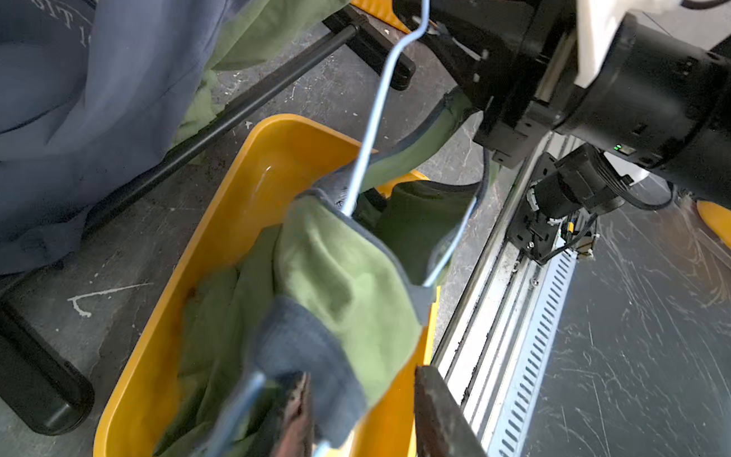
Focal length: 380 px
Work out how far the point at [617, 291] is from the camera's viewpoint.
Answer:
60.3 cm
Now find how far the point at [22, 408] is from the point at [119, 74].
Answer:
24.6 cm
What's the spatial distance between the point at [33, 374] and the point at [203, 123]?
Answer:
26.2 cm
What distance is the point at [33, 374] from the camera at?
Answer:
30.1 cm
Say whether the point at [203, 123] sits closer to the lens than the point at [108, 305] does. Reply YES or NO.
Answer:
NO
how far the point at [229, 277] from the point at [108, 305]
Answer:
12.5 cm
